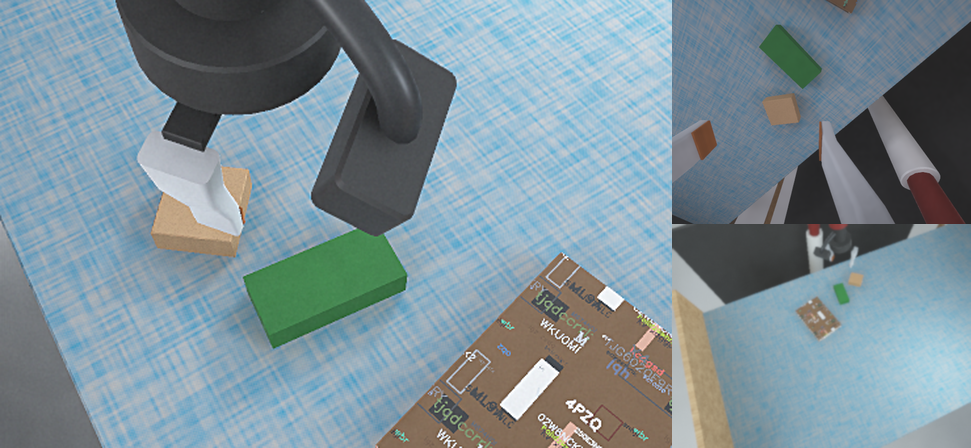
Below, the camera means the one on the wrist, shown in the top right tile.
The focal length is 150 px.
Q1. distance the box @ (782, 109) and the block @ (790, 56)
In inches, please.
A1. 4.2

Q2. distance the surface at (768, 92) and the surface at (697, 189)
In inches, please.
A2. 19.5

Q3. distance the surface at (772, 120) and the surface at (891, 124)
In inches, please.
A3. 15.7

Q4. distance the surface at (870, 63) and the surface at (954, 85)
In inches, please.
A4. 20.3

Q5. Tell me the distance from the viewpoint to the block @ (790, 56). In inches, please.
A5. 9.7

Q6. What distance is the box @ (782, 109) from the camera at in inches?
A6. 11.9

